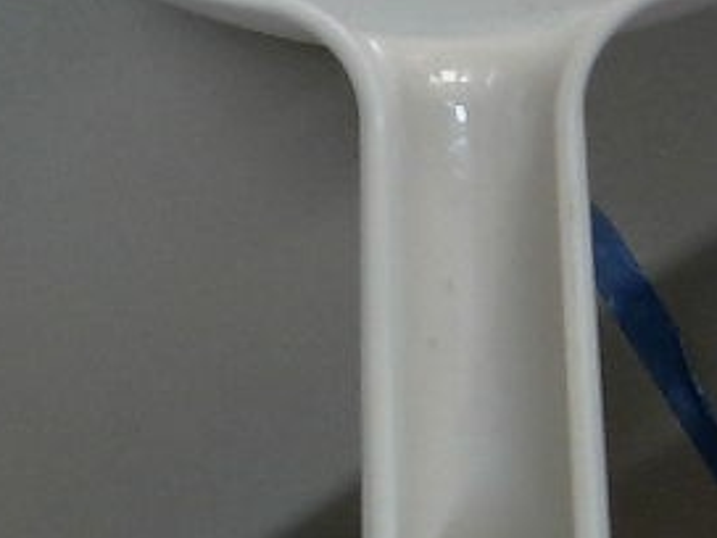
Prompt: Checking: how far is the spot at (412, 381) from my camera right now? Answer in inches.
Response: 6.0 inches

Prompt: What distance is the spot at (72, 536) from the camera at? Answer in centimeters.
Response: 26.1 centimeters

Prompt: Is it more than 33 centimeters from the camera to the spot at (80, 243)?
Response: no

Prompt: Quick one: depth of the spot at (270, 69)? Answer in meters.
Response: 0.252 meters

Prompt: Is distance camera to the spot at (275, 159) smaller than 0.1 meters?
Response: no

